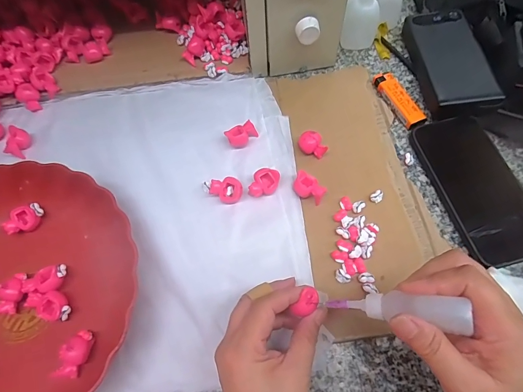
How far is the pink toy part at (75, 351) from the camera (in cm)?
28.4
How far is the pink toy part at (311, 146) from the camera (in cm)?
36.3
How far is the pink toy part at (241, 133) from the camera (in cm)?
36.8
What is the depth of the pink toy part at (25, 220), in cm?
34.0
